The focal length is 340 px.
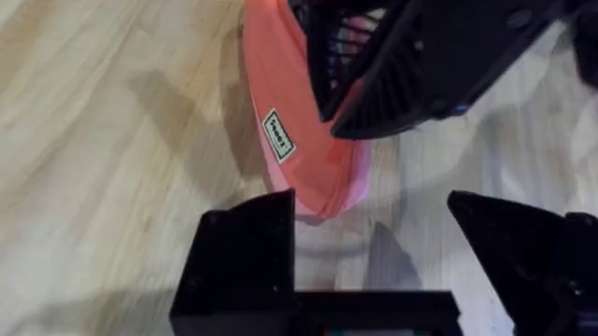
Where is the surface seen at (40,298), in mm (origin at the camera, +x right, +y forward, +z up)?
(-161, 215, -80)

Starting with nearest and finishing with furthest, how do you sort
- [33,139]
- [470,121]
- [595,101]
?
[33,139], [470,121], [595,101]

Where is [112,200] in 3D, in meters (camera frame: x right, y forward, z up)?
(-0.135, 0.250, -0.021)

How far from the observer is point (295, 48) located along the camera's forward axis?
212 millimetres

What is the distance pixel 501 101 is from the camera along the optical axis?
391mm

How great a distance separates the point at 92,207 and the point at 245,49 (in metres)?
0.170

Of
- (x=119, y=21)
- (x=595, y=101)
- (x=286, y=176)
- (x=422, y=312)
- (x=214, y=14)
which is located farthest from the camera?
(x=595, y=101)

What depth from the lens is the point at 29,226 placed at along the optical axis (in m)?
0.230

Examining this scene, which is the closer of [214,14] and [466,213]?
[466,213]

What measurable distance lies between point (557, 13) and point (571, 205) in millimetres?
333

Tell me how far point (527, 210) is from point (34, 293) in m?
0.292

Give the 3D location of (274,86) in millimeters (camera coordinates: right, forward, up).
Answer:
(-14, 223, 56)

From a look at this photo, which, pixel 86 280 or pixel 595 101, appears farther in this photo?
pixel 595 101

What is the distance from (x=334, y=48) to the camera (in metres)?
0.167

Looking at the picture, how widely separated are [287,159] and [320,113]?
0.048 metres

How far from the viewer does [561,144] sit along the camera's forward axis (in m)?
0.386

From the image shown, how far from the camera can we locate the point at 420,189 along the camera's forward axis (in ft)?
1.039

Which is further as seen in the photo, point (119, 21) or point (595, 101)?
point (595, 101)

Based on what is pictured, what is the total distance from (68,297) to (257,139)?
17.5 centimetres

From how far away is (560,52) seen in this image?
1.493 feet

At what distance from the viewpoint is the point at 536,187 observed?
1.153 ft

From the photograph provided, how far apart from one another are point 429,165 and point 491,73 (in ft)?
0.743

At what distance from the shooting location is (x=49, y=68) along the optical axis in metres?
0.280
